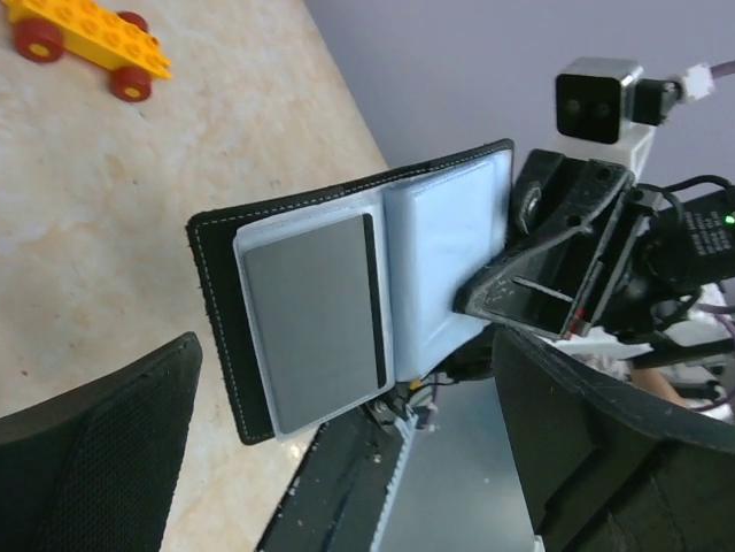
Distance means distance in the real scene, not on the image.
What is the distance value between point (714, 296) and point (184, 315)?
511 millimetres

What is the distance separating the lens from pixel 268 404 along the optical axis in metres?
0.197

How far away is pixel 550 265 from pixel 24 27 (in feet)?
1.128

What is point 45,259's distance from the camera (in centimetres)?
28.7

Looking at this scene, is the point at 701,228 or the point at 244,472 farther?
the point at 244,472

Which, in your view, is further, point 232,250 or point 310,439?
point 310,439

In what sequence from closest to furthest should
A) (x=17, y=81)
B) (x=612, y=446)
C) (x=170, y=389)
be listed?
(x=612, y=446)
(x=170, y=389)
(x=17, y=81)

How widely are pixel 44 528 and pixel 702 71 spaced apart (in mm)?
343

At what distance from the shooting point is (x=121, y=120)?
358 millimetres

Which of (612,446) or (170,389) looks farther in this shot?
(170,389)

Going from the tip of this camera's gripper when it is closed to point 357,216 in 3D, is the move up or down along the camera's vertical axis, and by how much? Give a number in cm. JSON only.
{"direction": "up", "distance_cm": 4.1}

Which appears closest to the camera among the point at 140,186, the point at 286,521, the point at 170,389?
the point at 170,389

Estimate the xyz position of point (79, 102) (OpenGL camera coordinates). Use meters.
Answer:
(-0.199, 0.119, -0.334)

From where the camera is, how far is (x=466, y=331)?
0.835 ft

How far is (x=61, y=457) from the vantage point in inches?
2.89

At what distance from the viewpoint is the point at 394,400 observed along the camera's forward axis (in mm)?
545

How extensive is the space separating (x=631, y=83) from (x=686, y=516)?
10.55 inches

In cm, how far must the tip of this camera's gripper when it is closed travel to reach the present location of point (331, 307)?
4.5

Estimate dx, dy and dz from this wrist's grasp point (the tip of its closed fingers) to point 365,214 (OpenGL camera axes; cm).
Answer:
(0.3, 4.2, -3.7)

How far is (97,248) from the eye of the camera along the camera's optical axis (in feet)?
1.040

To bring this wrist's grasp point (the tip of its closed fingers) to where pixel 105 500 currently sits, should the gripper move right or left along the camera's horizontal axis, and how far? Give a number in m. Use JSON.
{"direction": "left", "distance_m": 0.043}

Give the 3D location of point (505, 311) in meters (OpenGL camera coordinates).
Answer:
(0.072, -0.018, -0.260)

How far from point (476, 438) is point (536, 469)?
0.665 meters

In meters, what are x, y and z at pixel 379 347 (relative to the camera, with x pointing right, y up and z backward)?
(0.005, -0.031, -0.214)

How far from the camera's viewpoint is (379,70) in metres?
0.718

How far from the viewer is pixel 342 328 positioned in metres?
0.198

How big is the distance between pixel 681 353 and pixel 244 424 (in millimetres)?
552
